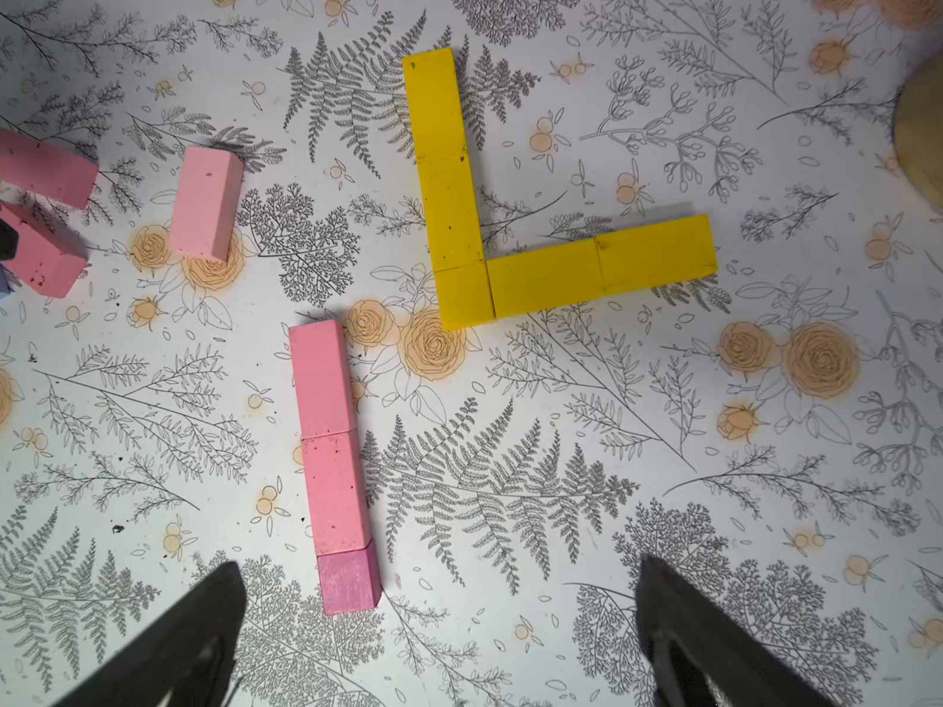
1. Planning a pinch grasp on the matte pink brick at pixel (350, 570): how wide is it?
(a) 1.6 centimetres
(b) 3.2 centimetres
b
